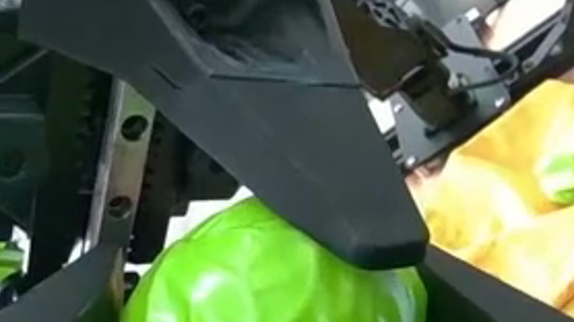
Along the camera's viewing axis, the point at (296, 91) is 10.7 cm out.
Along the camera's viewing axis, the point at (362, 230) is 8.8 cm out.
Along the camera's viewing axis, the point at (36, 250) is 14.7 cm out.
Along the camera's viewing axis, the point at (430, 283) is 9.7 cm out.
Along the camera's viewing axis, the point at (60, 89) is 13.5 cm out.
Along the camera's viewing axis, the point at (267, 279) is 8.6 cm out.
